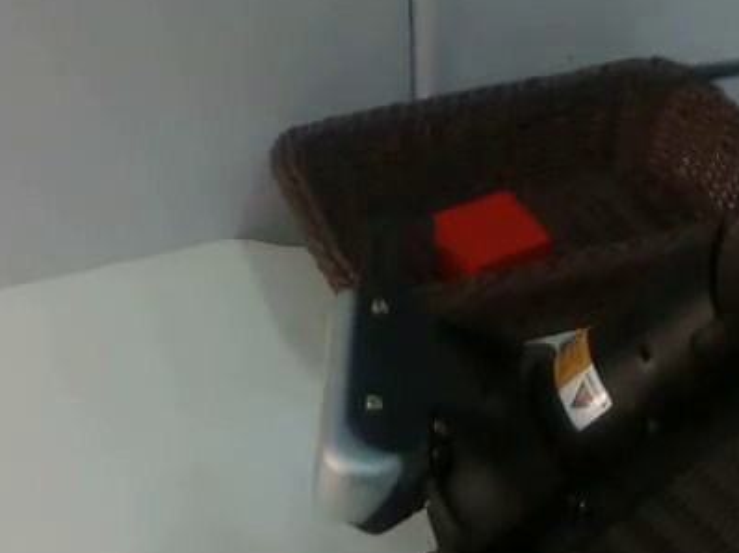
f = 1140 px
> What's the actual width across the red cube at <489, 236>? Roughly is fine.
about 60 mm
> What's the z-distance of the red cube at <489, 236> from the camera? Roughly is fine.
about 630 mm
